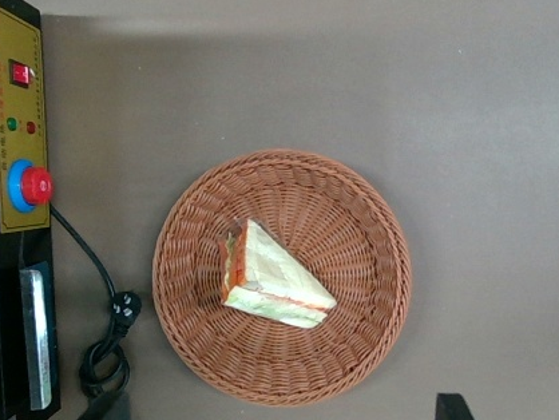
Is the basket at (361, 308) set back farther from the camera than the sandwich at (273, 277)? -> yep
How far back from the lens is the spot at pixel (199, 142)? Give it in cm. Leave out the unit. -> 63.9
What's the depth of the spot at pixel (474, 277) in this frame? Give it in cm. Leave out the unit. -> 61.7
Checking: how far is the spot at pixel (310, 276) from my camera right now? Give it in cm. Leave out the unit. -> 59.9
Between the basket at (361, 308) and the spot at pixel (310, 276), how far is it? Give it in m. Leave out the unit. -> 0.076
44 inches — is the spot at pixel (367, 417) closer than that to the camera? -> yep
